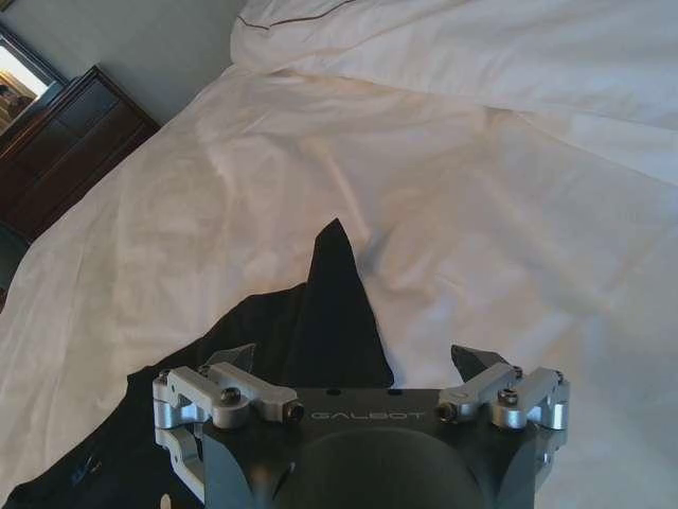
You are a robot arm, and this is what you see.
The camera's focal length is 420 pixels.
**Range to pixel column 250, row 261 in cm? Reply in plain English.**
Approximately 53.4 centimeters.

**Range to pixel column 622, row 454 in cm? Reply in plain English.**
Approximately 21.0 centimeters.

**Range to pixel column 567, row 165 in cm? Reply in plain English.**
Approximately 32.9 centimeters.

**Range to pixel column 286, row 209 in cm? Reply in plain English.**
Approximately 55.0 centimeters.

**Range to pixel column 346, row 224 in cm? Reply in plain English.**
Approximately 46.0 centimeters.

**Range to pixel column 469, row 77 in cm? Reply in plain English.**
Approximately 41.3 centimeters.

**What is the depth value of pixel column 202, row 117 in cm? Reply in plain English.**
Roughly 114.2 centimeters.

